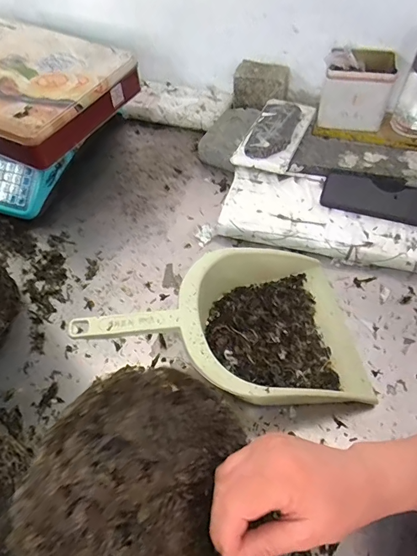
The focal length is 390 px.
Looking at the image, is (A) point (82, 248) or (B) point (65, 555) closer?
(B) point (65, 555)

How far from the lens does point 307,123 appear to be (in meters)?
0.77

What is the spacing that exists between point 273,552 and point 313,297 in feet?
1.21

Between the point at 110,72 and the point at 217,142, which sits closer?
the point at 110,72

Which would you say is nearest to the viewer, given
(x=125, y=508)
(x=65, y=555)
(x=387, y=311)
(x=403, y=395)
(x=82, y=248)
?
(x=65, y=555)

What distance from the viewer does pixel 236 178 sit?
712 mm

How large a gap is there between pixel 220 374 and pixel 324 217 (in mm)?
351

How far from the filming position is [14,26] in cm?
78.9

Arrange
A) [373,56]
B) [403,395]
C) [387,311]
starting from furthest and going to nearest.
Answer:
1. [373,56]
2. [387,311]
3. [403,395]

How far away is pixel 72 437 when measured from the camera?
0.837 feet

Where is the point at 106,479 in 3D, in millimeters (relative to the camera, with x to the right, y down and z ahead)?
(-66, 130, 253)

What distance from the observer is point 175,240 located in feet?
2.17

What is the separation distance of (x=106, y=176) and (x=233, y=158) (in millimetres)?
256

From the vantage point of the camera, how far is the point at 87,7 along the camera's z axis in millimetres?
879

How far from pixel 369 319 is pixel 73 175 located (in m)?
0.60

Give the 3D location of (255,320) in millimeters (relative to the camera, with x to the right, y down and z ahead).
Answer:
(64, 59, 538)

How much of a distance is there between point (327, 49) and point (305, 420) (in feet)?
2.13

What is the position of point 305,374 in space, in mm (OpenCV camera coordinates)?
(125, 124, 505)

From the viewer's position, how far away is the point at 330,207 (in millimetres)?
663

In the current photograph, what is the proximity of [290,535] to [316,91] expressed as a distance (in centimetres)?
81.8

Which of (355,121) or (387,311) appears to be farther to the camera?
(355,121)

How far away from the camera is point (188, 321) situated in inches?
17.92

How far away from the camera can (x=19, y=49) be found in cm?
73.0
